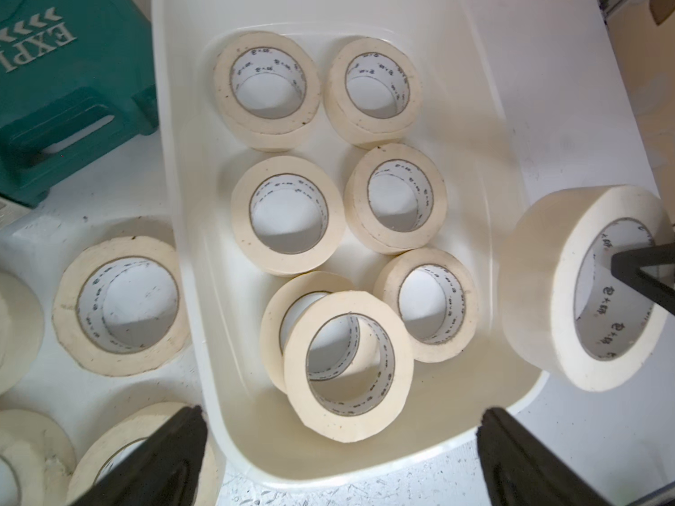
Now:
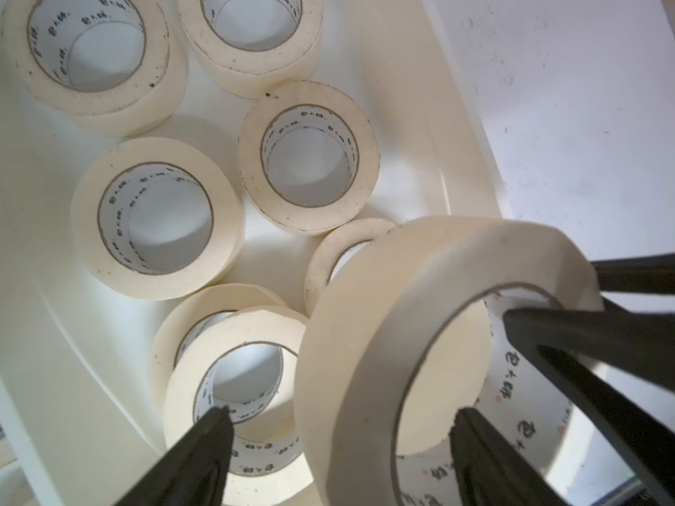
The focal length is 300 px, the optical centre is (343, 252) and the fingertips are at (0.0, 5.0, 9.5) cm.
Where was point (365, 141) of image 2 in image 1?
[439, 193]
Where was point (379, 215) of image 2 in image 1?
[440, 248]
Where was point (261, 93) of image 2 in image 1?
[374, 145]
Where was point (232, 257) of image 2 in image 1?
[332, 254]
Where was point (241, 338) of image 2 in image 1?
[348, 308]
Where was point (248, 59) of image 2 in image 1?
[369, 121]
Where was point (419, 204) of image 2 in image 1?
[466, 248]
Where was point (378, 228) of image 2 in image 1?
[440, 257]
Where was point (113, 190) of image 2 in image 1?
[262, 186]
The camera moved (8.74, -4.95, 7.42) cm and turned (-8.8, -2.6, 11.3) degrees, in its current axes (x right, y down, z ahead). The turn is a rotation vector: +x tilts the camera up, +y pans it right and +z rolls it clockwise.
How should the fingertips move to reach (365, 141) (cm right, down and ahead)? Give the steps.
Same point in image 1: (439, 193)
Lens distortion: small
Corrected for the turn = (439, 193) rotated by (8.8, 2.6, -11.3) degrees = (440, 122)
Shift in x = 440 - 365 = 75 px
Pixels from centre = 440 - 343 = 97 px
Depth = (focal length * move right - pixels from centre * move ahead) / shift = (300 * 8.74 - 97 * 7.42) / 75 = (2622 - 719.74) / 75 = 1902.26 / 75 = 25.4 cm
Right of the camera ≈ 1.9 cm
Down from the camera ≈ -8.8 cm
Offset = (right, down, depth) - fingertips = (1.9, -8.8, 25.4) - (0.0, 5.0, 9.5) = (1.9, -13.8, 15.9) cm
Would the fingertips close on that exact spot? no
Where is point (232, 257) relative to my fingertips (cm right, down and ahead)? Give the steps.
Same point in image 1: (332, 254)
Lens distortion: small
Corrected for the turn = (332, 254) rotated by (8.8, 2.6, -11.3) degrees = (342, 209)
Shift in x = 342 - 232 = 110 px
Pixels from centre = 342 - 343 = -1 px
Depth = (focal length * move right - pixels from centre * move ahead) / shift = (300 * 8.74 - (-1) * 7.42) / 110 = (2622 - (-7.42)) / 110 = 2629.42 / 110 = 23.9 cm
Right of the camera = (x - centre x) * depth / focal length = (232 - 343) * 23.9 / 300 = -8.8 cm
Down from the camera = (y - centre y) * depth / focal length = (257 - 252) * 23.9 / 300 = 0.4 cm
Offset = (right, down, depth) - fingertips = (-8.8, 0.4, 23.9) - (0.0, 5.0, 9.5) = (-8.8, -4.6, 14.4) cm
Would the fingertips close on that exact spot? no
